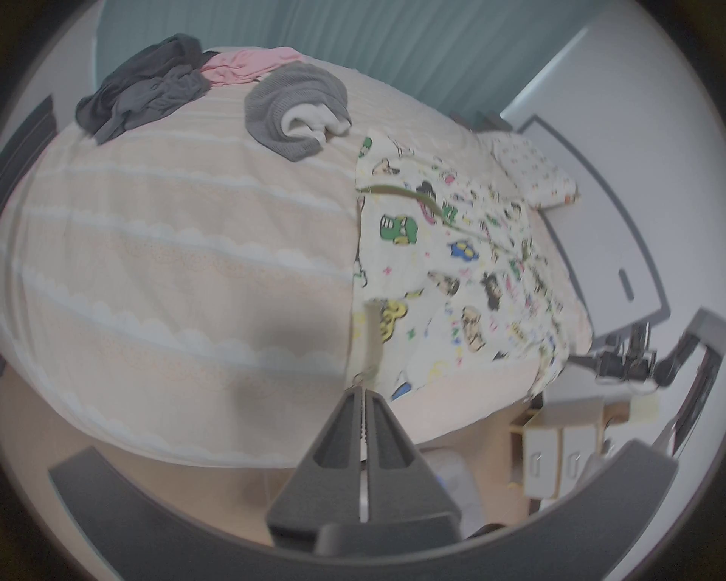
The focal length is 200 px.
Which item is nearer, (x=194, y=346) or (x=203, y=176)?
(x=194, y=346)

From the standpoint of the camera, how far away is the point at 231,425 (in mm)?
92

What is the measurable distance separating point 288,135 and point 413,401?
1.011ft

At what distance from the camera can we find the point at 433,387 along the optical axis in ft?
0.529

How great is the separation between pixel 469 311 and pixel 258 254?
0.231 m

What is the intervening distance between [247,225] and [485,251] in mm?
335

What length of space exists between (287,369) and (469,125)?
1840 mm

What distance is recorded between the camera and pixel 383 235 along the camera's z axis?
0.197 metres

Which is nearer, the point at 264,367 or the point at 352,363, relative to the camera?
the point at 264,367

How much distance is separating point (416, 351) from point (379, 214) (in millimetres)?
141

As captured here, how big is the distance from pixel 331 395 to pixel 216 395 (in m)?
0.076

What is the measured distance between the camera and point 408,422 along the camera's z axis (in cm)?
14.1

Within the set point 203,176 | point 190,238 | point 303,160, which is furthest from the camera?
point 303,160

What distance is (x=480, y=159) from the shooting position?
2.081 ft

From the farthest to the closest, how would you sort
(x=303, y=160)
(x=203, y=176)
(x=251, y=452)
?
(x=303, y=160)
(x=203, y=176)
(x=251, y=452)

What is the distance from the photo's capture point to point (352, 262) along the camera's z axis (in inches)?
6.93

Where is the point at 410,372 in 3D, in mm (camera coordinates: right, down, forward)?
(40, 67, 152)

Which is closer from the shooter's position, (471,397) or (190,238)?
(190,238)

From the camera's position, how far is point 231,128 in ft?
0.607

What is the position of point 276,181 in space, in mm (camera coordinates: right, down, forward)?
(-90, -115, 182)

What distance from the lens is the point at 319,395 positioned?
4.84 inches

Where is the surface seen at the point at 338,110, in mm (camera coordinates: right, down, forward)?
(-33, -250, 212)

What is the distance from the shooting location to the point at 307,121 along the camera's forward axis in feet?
0.613
